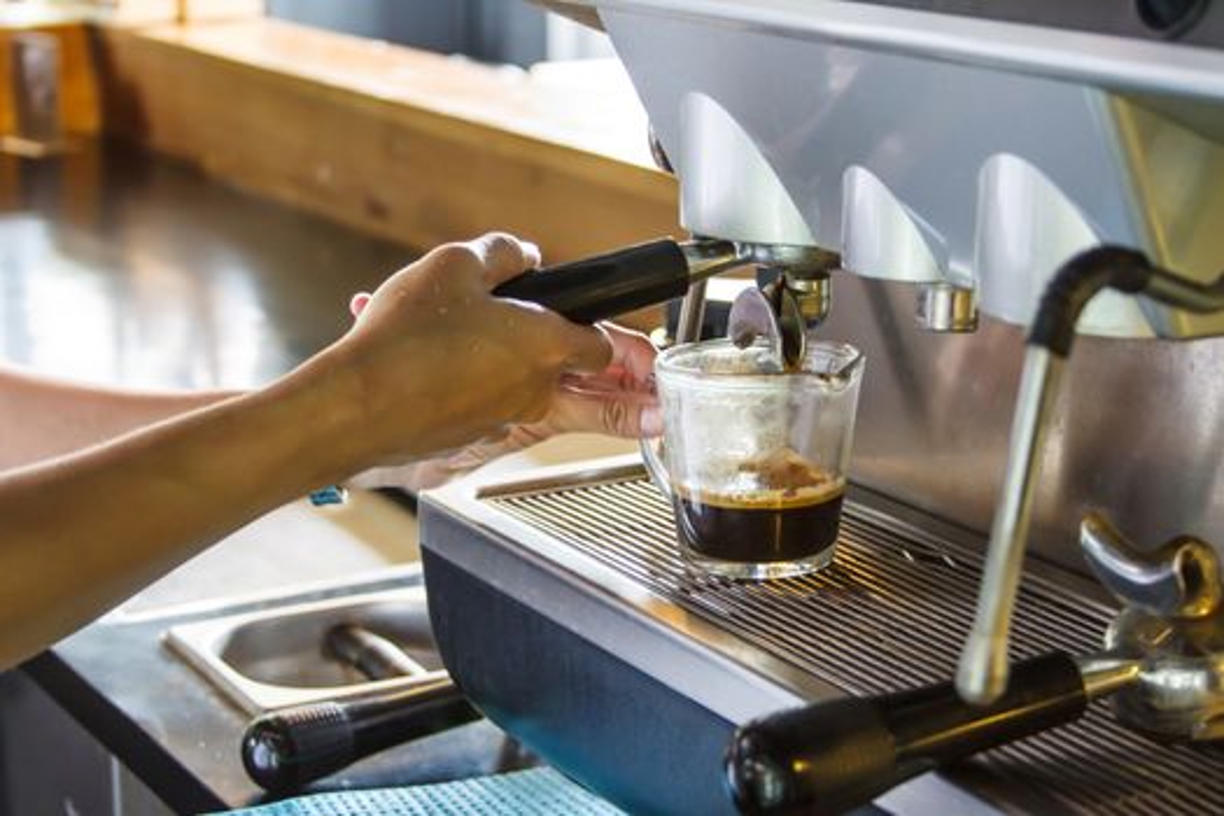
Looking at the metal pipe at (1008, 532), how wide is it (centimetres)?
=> Approx. 1.1 cm
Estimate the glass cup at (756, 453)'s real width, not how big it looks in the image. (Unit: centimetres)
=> Approx. 8.0 cm
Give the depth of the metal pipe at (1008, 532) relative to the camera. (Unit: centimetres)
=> Approx. 108.7 cm
